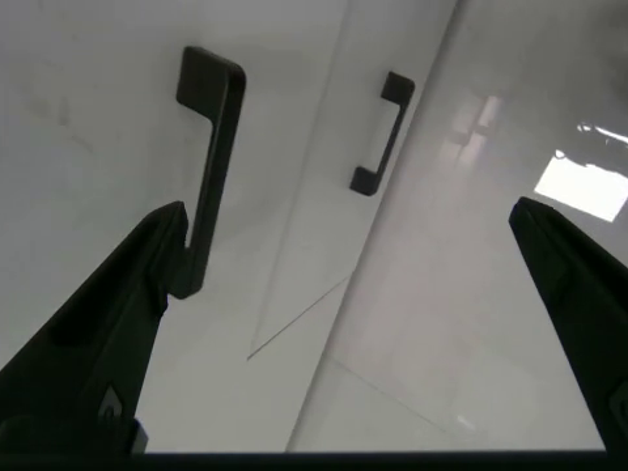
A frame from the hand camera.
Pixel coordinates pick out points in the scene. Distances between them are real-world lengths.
distance from the point at (618, 134) to the point at (505, 52) is roughly fourteen centimetres
Measured from the camera, the closer of the point at (33, 162) and the point at (505, 52) is the point at (33, 162).
The Euclidean distance from the point at (33, 162) to the point at (442, 355) measures fifty-eight centimetres.
Of the point at (254, 330) and the point at (601, 353), nearest the camera position is the point at (601, 353).
Between the point at (442, 355) and the point at (618, 134), the one that lies farther from the camera is the point at (442, 355).
The distance between the lens and the point at (284, 268) is thirty-one centimetres.
